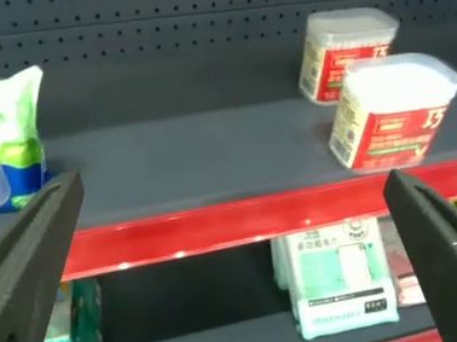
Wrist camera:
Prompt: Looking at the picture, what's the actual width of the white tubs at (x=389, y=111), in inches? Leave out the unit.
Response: 3.3

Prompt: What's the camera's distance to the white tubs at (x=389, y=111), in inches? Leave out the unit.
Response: 12.3

